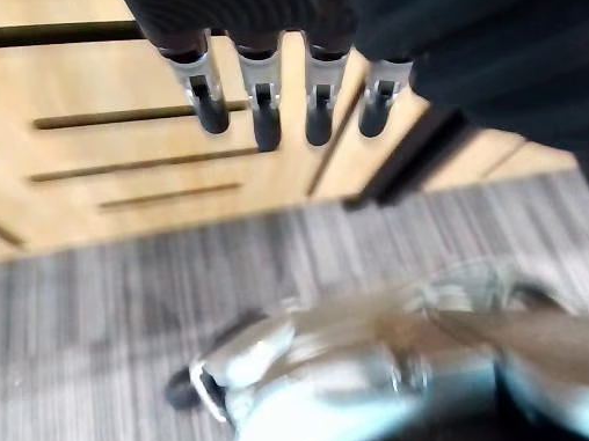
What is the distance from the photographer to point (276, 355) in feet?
0.831

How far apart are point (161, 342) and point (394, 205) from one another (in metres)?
0.631

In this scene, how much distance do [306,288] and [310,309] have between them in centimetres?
51.9

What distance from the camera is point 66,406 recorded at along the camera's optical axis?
24.57 inches

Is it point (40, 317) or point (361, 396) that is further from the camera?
point (40, 317)

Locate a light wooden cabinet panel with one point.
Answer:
(70, 170)

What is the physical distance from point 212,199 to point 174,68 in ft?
1.890

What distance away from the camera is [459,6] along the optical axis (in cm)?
5.6

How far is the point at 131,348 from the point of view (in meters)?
0.676

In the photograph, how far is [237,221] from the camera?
0.817m

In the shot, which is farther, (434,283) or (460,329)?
(434,283)

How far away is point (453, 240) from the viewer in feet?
2.950

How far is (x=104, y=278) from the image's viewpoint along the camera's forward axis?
0.720 m

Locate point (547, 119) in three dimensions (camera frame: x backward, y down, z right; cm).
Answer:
(-6.9, -2.0, 5.0)

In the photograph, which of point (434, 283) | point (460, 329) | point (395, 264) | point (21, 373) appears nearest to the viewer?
point (460, 329)

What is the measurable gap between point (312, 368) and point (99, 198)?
1.792 feet

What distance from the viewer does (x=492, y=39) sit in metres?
0.060

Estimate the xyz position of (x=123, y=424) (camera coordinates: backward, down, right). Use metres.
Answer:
(-0.625, 0.364, -0.304)
